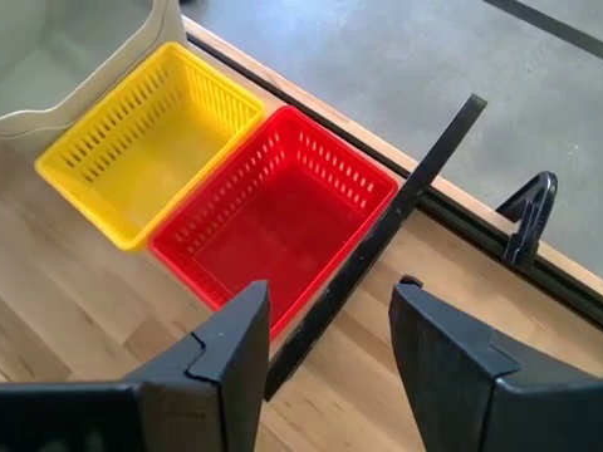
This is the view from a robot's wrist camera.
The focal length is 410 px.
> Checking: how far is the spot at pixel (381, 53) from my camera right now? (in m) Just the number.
1.55
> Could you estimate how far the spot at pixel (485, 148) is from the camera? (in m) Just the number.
1.38
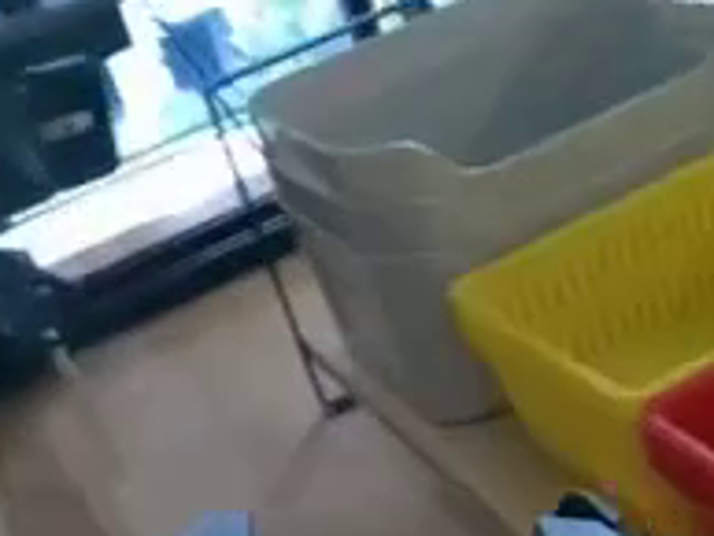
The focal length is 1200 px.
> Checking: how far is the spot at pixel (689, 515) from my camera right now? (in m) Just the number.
0.35
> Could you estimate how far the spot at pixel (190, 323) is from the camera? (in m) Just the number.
0.79
